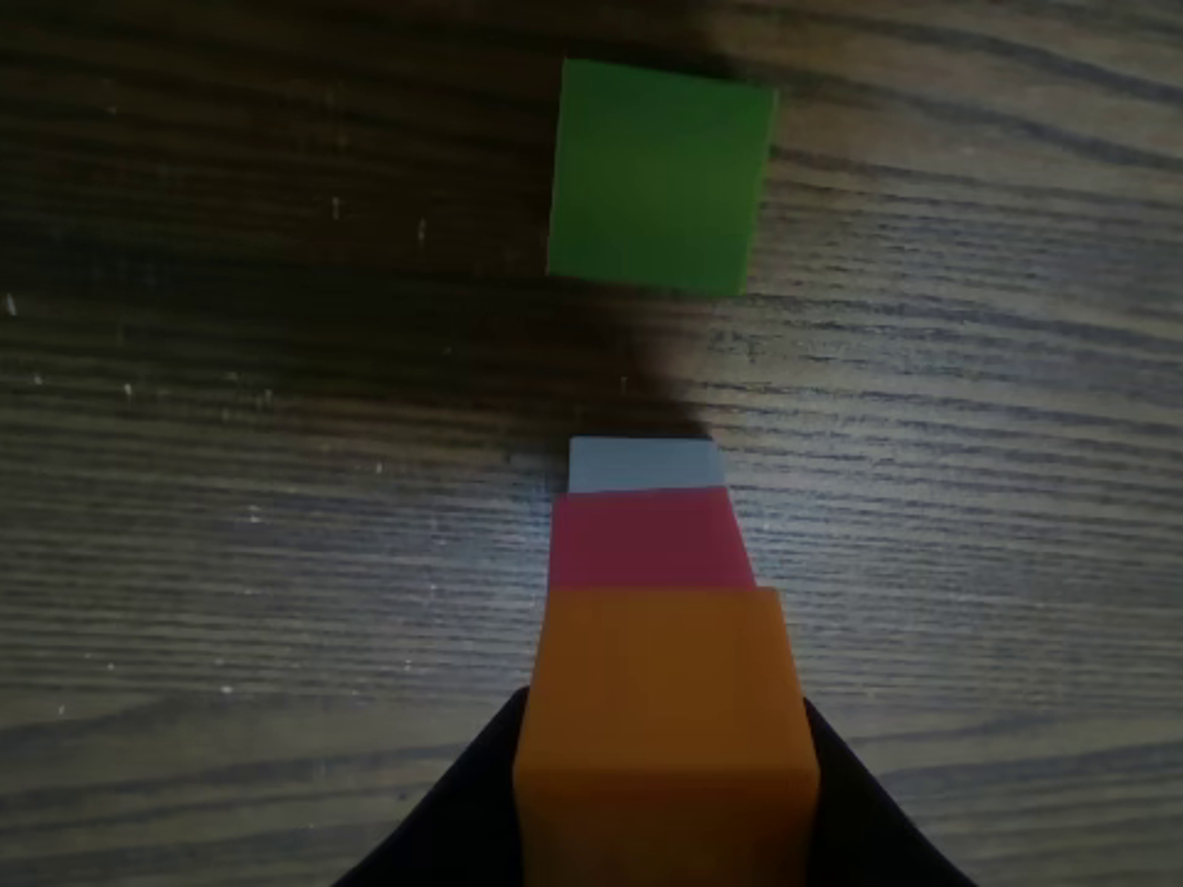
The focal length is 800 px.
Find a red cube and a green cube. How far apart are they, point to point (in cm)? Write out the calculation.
Red cube: at (649, 535), depth: about 10.7 cm
Green cube: at (661, 176), depth: about 9.8 cm
Gap across the image: about 4.5 cm
Depth gap = 10.7 - 9.8 = 0.9 cm
Distance = sqrt(gap across the image^2 + depth gap^2) = sqrt(4.5^2 + 0.9^2) = 4.6 cm
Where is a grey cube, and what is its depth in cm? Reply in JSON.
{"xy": [646, 461], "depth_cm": 13.5}
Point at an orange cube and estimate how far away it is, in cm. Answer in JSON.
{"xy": [669, 715], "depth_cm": 7.6}
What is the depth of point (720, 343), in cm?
13.6
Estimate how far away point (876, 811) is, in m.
0.070
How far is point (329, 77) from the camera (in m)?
0.114
